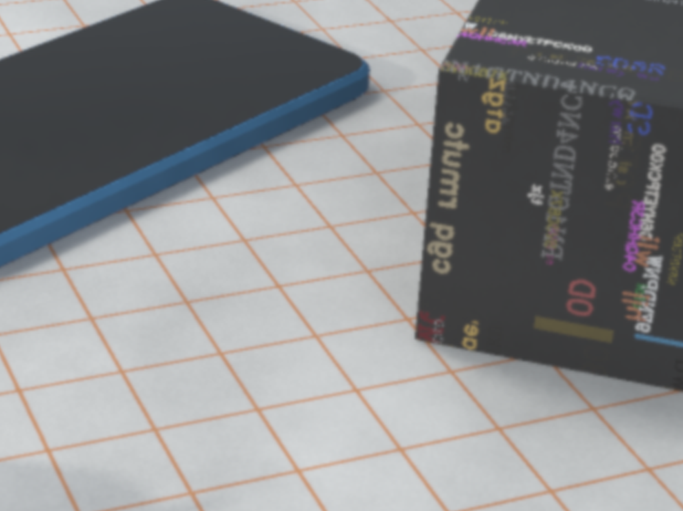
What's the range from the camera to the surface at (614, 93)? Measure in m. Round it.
0.36 metres.
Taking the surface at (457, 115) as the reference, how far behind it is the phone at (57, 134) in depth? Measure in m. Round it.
0.08 metres.
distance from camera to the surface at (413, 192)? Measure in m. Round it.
0.46 metres.
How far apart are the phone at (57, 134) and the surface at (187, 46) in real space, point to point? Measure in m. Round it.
0.06 metres.
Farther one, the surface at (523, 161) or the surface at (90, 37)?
The surface at (90, 37).
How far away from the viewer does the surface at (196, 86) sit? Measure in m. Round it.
0.48 metres.
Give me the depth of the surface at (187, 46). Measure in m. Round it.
0.50 metres.
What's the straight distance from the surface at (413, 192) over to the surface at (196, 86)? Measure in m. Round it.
0.07 metres.
